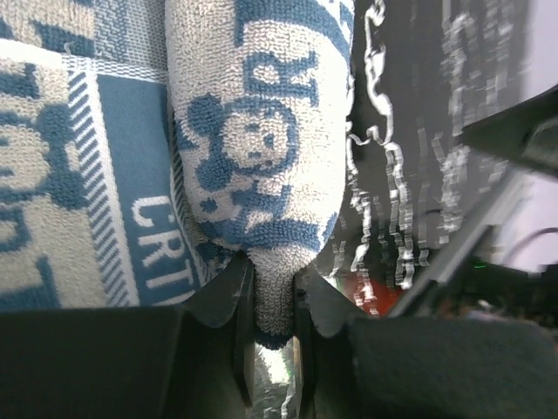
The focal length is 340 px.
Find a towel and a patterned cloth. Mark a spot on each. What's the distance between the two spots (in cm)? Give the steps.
Towel: at (258, 67), depth ≈ 10.4 cm
Patterned cloth: at (103, 174), depth ≈ 11.8 cm
Gap in the image plane ≈ 6.3 cm
Depth gap = 11.8 − 10.4 = 1.4 cm
Straight-line distance = √(gap in the image plane² + depth gap²) = √(6.3² + 1.4²) = 6.5 cm
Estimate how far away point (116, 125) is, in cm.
11.9
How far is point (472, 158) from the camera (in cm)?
38.8
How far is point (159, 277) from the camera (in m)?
0.139
